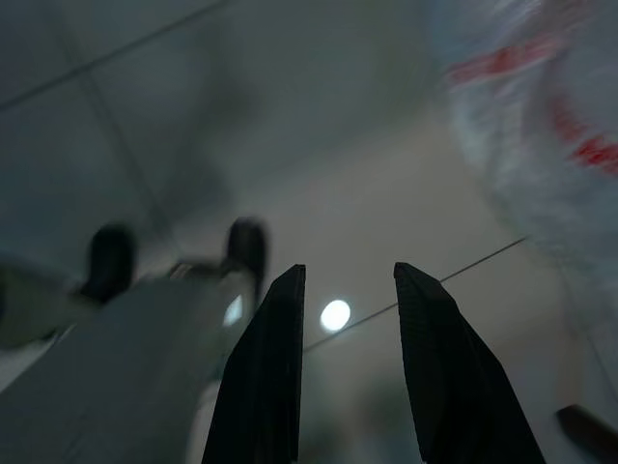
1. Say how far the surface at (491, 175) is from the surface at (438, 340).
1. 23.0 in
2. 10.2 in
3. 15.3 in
1.
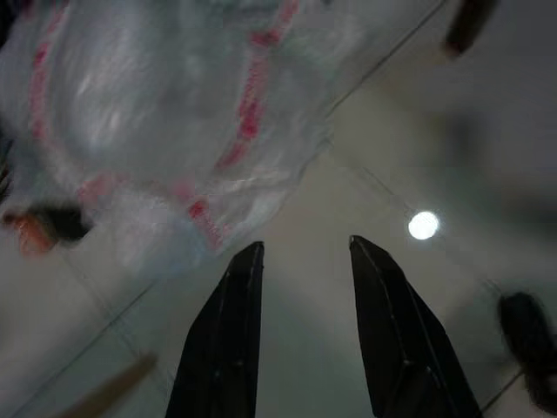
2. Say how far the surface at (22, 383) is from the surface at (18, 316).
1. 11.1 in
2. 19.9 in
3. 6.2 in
3.
